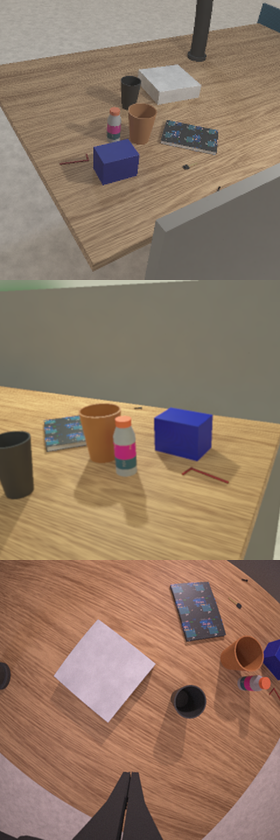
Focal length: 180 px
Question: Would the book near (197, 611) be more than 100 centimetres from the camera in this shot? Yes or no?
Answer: No

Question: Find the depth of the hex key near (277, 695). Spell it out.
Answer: Forty-seven centimetres

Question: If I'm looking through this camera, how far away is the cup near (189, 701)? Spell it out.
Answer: Forty-six centimetres

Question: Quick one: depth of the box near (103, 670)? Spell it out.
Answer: Forty-two centimetres

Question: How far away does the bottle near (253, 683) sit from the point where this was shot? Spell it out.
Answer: Thirty-nine centimetres

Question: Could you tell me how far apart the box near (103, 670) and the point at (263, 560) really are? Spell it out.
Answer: Seventy-seven centimetres

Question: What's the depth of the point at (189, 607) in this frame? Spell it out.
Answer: Forty-five centimetres

